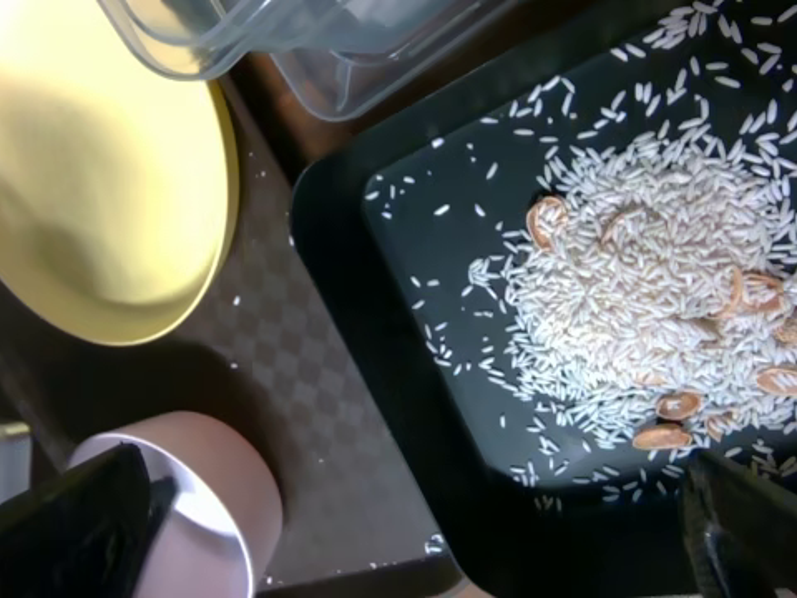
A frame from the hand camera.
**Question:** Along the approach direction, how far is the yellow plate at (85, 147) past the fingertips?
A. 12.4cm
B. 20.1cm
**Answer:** B

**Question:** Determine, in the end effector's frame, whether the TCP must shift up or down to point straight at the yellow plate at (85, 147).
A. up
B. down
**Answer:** A

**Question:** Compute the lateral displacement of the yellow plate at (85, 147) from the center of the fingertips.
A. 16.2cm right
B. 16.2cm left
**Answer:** B

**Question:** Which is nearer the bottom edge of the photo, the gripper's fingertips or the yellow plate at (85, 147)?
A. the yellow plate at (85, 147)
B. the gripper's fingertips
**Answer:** B

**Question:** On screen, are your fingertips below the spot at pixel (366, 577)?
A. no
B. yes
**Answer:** A

